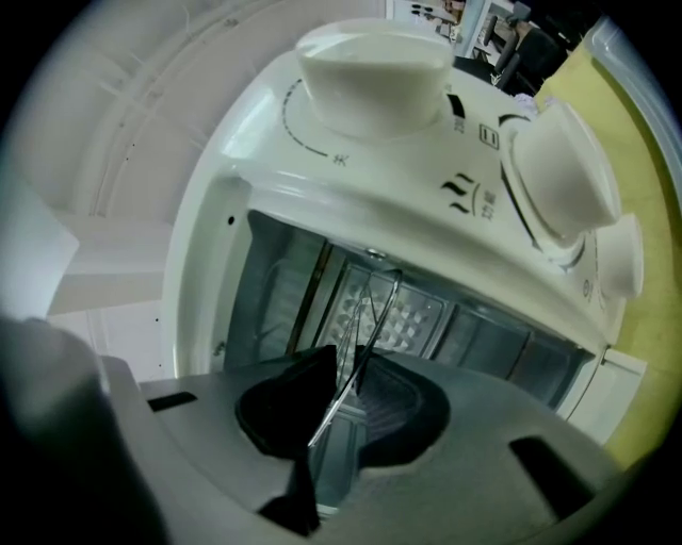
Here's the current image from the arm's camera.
### Note to self: check how much farther point 362,314 is from the camera than point 372,242.
10in.

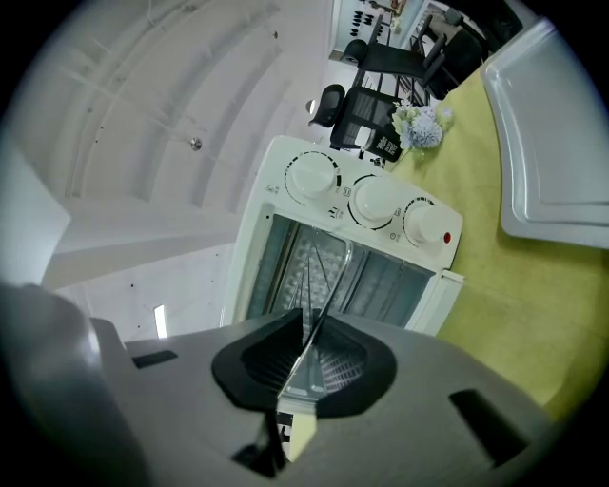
### Note to self: check how much farther point 242,124 is from the camera than point 276,141.
109in.

